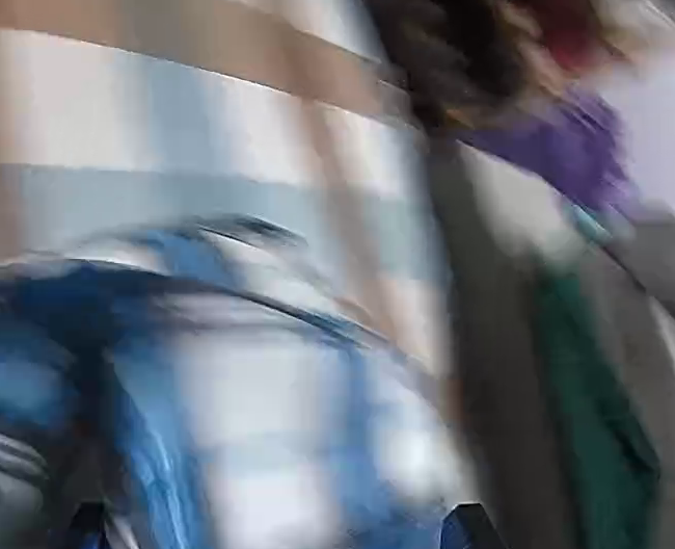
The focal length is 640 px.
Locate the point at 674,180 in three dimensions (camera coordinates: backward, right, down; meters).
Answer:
(-1.330, 0.781, -0.236)

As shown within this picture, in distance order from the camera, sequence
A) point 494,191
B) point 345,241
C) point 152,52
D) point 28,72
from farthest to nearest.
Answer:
point 494,191
point 345,241
point 152,52
point 28,72

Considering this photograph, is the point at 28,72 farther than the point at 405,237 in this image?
No

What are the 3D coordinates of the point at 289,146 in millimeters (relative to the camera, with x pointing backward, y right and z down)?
(-370, -27, -76)

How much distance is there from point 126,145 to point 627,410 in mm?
369

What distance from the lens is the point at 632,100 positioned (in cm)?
135.4

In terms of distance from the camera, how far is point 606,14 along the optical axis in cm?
114.4

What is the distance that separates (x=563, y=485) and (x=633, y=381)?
9.9 cm

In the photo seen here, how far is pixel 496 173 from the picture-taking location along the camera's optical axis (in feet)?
1.703

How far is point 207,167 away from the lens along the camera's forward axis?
30.1 centimetres

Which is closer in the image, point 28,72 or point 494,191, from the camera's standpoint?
point 28,72

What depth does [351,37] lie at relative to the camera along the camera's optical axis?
0.508 meters

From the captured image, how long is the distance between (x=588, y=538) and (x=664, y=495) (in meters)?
0.071

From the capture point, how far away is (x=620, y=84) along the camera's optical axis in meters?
1.361

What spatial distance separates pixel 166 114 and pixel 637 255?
31.6 centimetres

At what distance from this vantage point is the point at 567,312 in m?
0.454

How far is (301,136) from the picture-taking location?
15.22 inches
